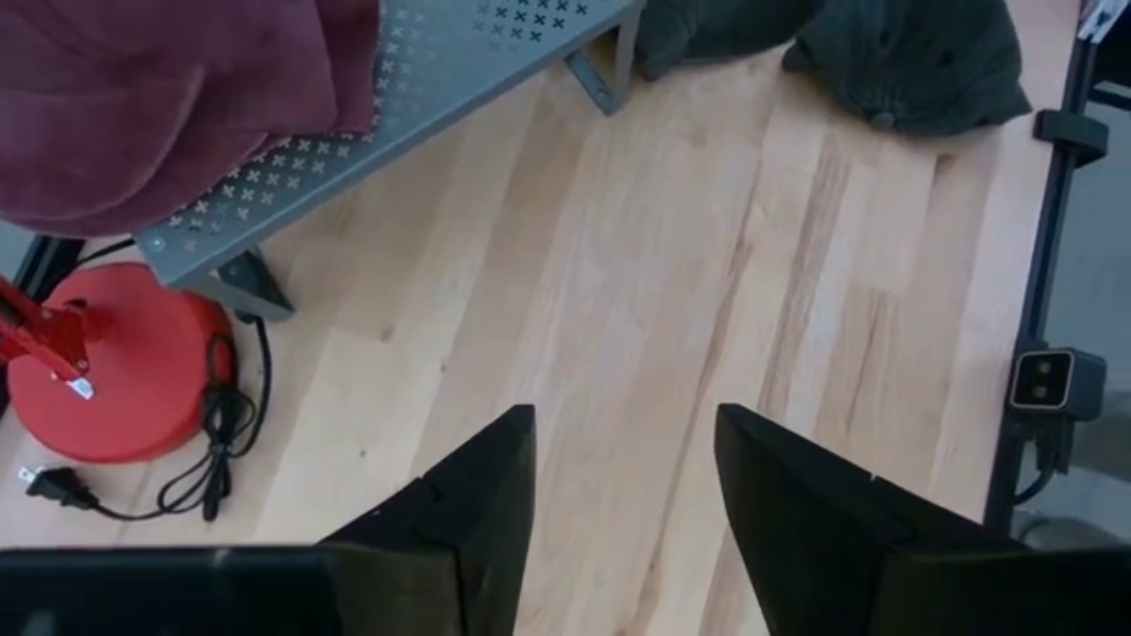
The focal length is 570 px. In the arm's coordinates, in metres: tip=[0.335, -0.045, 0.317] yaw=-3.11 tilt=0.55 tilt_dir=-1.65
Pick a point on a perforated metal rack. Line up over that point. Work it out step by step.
Perforated metal rack: at (465, 46)
Going straight down, the gripper lands at: (556, 433)
Error right in the picture ≈ -0.059 m
Error up in the picture ≈ 0.221 m
Picture right, in the arm's axes = (cos(yaw), sin(yaw)) = (cos(-3.11), sin(-3.11)) = (-1.000, -0.032)
Picture up, in the arm's axes = (-sin(yaw), cos(yaw)) = (0.032, -1.000)
Move = error right × picture right + error up × picture up = -0.059 × (-1.000, -0.032) + 0.221 × (0.032, -1.000) = (0.066, -0.219) m
Target = tip + move = (0.335, -0.045) + (0.066, -0.219) = (0.401, -0.264) m
Distance to move = √(0.066² + (-0.219)²) = 0.229 m
Lined up to begin with (within 0.02 m)? 0.229 ≥ 0.02, so no
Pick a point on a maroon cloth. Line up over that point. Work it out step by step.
Maroon cloth: at (154, 87)
Going straight down, the gripper lands at: (556, 433)
Error right in the picture ≈ -0.188 m
Error up in the picture ≈ 0.150 m
Picture right, in the arm's axes = (cos(yaw), sin(yaw)) = (cos(-3.11), sin(-3.11)) = (-1.000, -0.032)
Picture up, in the arm's axes = (-sin(yaw), cos(yaw)) = (0.032, -1.000)
Move = error right × picture right + error up × picture up = -0.188 × (-1.000, -0.032) + 0.150 × (0.032, -1.000) = (0.193, -0.144) m
Target = tip + move = (0.335, -0.045) + (0.193, -0.144) = (0.528, -0.189) m
Distance to move = √(0.193² + (-0.144)²) = 0.241 m
Lined up to begin with (within 0.02 m)? 0.241 ≥ 0.02, so no
